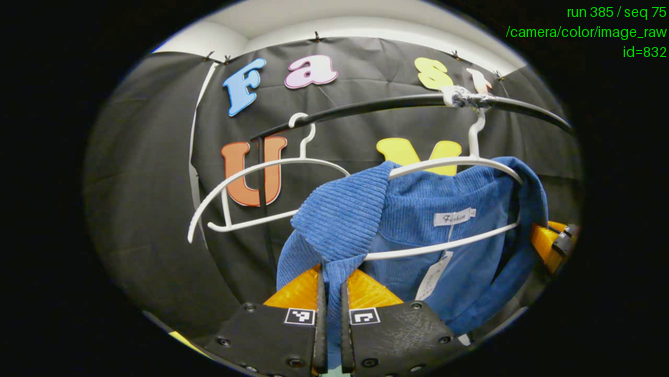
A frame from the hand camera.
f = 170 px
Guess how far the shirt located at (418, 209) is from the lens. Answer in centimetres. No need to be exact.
The camera is 13 centimetres from the shirt located at (418, 209).
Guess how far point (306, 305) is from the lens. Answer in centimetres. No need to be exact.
7 centimetres, roughly.
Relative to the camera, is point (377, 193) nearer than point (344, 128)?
Yep
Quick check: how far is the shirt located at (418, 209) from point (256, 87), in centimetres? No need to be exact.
Roughly 74 centimetres in a straight line.
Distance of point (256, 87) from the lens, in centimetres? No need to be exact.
Around 50 centimetres.
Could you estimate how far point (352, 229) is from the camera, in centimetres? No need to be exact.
It's about 11 centimetres away.
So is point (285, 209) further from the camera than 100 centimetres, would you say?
Nope
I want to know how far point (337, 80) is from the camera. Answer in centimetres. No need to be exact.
It's 48 centimetres away.
